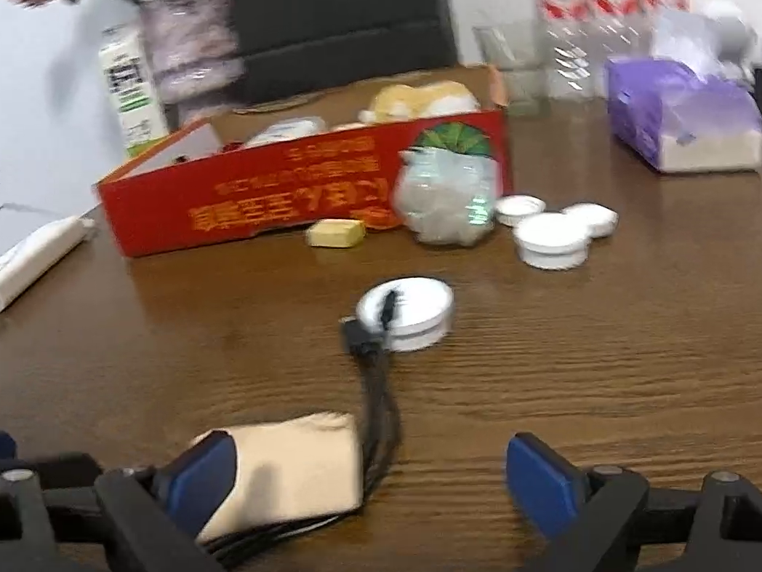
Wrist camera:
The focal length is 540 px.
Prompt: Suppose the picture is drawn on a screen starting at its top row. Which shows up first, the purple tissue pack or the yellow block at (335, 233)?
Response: The purple tissue pack

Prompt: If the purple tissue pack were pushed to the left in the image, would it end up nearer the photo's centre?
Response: Yes

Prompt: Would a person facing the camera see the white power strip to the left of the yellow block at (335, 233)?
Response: No

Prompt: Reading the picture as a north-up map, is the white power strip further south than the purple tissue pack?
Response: Yes

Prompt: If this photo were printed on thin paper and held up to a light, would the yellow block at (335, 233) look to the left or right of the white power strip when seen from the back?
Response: Left

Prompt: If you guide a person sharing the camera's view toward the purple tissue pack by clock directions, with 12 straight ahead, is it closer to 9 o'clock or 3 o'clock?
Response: 3 o'clock

